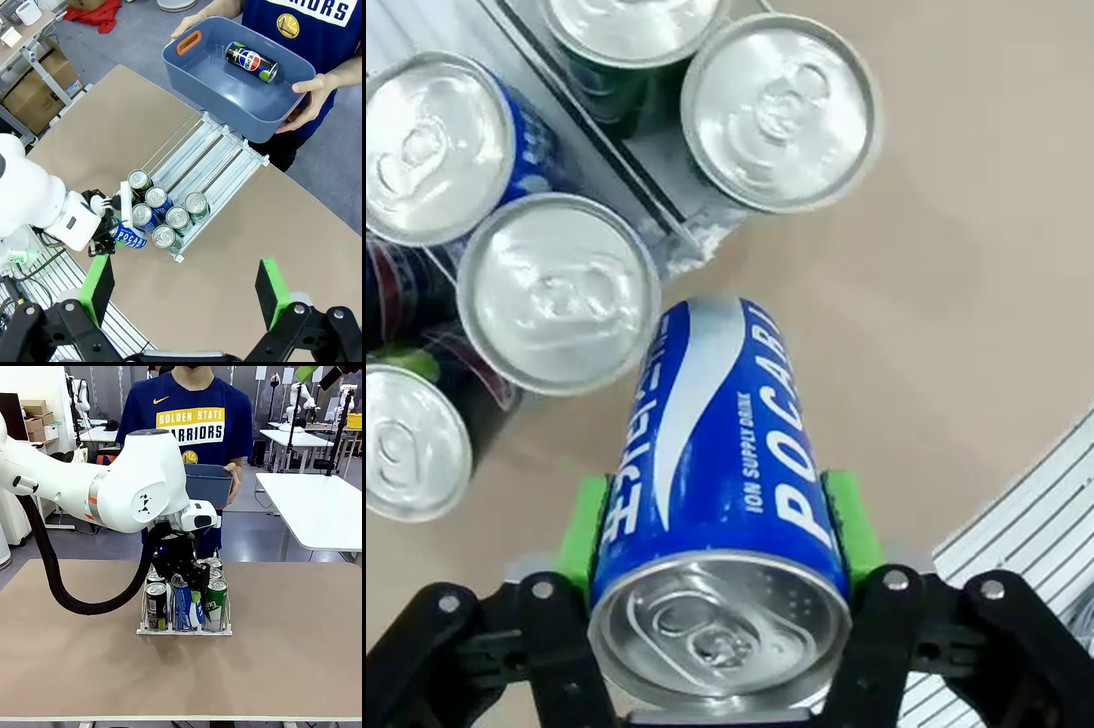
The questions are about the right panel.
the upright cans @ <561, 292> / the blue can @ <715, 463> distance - 6.5 centimeters
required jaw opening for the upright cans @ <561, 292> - 5.1 centimeters
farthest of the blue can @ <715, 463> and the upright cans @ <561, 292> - the upright cans
